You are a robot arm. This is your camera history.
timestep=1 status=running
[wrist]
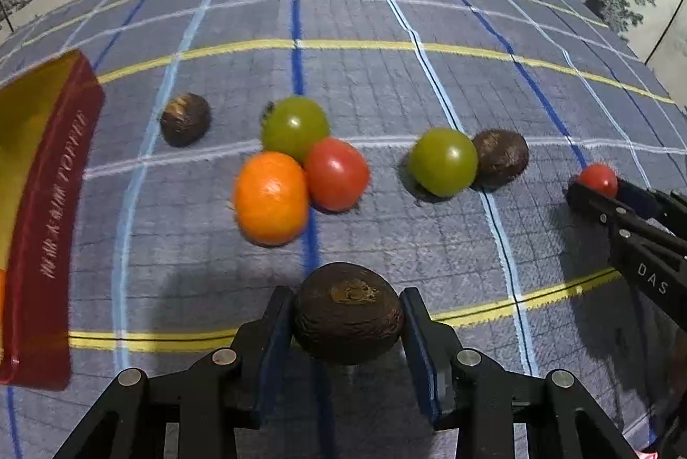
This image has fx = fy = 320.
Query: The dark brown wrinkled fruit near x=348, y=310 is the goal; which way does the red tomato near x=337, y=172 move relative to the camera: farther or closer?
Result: closer
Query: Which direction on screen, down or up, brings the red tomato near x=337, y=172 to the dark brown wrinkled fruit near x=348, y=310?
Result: down
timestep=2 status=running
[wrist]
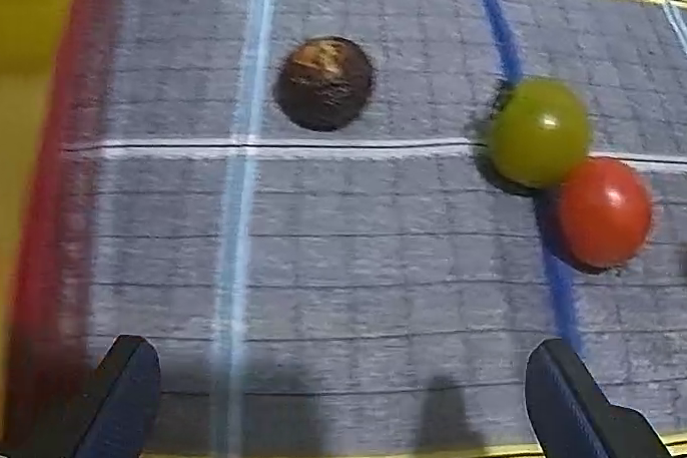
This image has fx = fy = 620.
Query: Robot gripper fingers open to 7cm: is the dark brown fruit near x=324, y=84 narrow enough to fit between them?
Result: yes
